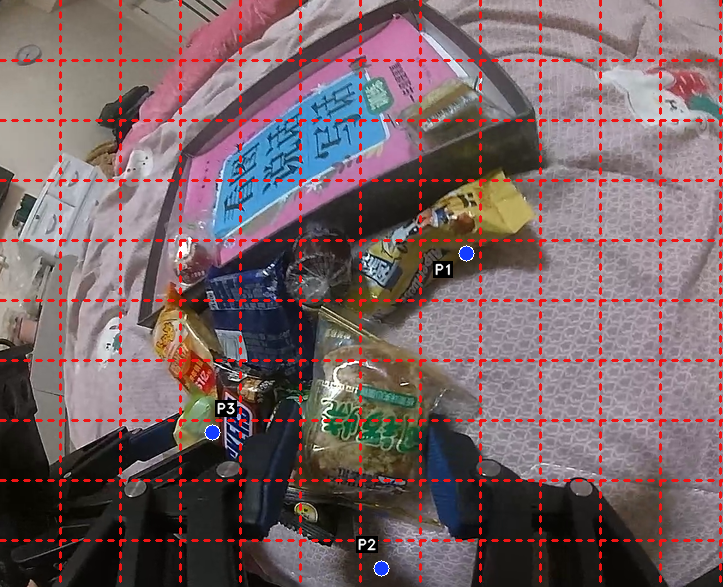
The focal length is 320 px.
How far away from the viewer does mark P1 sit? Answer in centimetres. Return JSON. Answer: {"estimate_cm": 13.1}
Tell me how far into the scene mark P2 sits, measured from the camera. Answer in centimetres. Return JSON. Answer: {"estimate_cm": 10.0}
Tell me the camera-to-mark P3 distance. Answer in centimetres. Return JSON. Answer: {"estimate_cm": 14.0}
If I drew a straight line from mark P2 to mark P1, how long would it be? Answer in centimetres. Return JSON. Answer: {"estimate_cm": 14.2}
